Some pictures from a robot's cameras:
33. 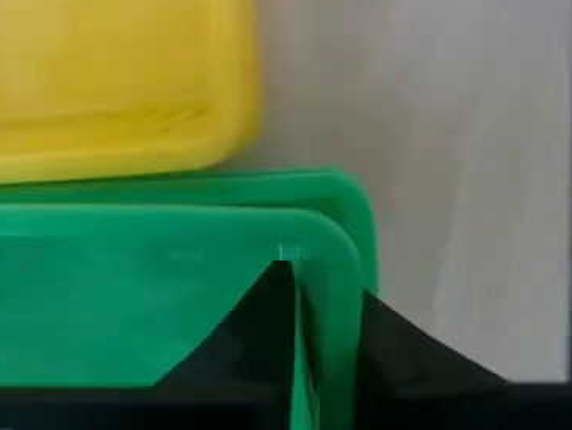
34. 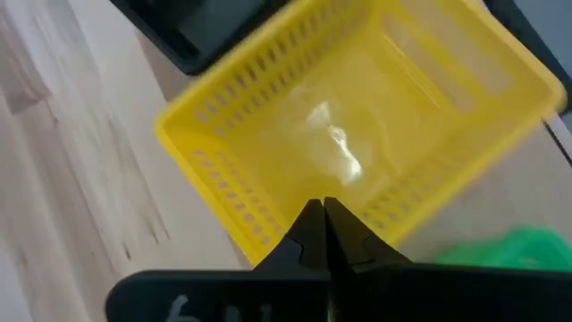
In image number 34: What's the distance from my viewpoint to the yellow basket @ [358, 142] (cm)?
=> The camera is 21 centimetres from the yellow basket @ [358, 142].
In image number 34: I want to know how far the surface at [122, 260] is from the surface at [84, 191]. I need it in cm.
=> They're about 7 centimetres apart.
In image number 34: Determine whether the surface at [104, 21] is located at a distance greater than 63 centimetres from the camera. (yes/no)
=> no
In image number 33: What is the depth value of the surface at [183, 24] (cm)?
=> The depth is 14 centimetres.
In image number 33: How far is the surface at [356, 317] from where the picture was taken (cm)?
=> 7 centimetres or so.
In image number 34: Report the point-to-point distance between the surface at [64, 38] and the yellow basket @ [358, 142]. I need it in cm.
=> They're about 28 centimetres apart.
